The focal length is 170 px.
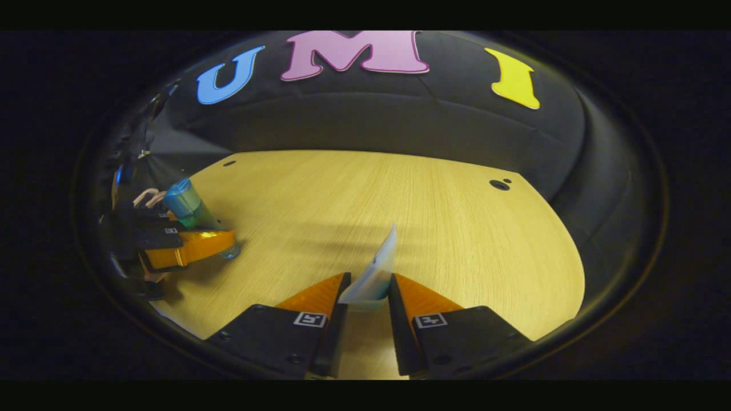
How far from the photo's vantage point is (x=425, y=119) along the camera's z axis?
1.159ft

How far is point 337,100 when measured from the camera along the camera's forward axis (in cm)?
35.0

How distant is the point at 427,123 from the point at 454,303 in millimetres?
458

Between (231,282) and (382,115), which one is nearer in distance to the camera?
(231,282)

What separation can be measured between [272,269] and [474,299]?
23.4 cm

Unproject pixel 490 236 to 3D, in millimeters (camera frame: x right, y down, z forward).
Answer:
(188, 30, 205)

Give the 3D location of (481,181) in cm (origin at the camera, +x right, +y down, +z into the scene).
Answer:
(28.0, -10.3, 33.5)

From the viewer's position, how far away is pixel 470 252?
187 mm

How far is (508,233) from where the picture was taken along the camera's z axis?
20.6cm

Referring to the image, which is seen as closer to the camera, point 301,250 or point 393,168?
point 301,250

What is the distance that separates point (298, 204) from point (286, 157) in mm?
304

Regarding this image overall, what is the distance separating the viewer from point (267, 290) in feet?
0.494

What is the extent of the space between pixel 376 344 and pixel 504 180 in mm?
525

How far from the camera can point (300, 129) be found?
0.452 meters

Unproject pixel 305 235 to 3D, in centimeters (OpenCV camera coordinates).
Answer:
(-7.9, 2.4, 21.6)

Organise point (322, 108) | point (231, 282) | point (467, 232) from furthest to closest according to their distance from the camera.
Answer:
point (322, 108) → point (467, 232) → point (231, 282)

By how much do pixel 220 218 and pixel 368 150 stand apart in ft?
1.505

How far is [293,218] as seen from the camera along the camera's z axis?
0.794ft

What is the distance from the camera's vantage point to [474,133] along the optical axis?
337mm

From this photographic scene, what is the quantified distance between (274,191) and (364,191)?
0.179 m

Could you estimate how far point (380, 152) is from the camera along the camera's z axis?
1.622 ft

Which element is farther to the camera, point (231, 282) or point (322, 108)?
point (322, 108)

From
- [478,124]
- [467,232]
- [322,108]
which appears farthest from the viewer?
[322,108]
